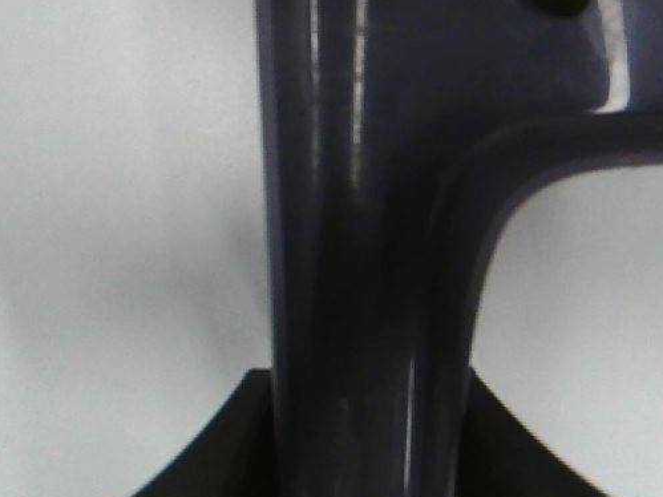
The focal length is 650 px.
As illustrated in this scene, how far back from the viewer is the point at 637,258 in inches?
5.95

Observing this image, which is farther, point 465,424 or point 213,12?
point 213,12

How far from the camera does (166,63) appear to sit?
0.133 m

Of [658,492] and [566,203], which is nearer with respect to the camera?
[566,203]

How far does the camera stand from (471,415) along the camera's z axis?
0.097 m

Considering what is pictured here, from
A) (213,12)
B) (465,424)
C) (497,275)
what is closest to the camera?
(465,424)

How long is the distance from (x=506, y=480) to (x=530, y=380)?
8.5 cm

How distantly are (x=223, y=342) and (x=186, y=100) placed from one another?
2.20 inches

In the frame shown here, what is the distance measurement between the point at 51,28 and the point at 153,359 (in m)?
0.074

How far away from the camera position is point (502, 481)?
80 mm

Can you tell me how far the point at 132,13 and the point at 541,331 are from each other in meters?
0.114

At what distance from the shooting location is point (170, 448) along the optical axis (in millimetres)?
165

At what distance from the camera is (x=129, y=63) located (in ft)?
0.437

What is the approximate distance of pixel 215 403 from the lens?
0.161 meters

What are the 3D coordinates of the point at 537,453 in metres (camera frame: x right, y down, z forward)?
(0.027, 0.027, 0.087)

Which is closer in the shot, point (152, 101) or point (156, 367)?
point (152, 101)

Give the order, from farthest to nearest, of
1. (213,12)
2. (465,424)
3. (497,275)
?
1. (497,275)
2. (213,12)
3. (465,424)

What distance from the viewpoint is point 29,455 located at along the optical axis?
16.4 cm

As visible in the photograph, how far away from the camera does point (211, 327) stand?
0.504ft

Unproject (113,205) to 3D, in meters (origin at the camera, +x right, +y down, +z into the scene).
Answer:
(-0.047, -0.009, 0.143)

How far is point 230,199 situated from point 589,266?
8.4 cm

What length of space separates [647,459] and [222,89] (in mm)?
141

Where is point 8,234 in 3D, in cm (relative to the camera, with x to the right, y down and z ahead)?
(-6.9, -0.3, 14.5)
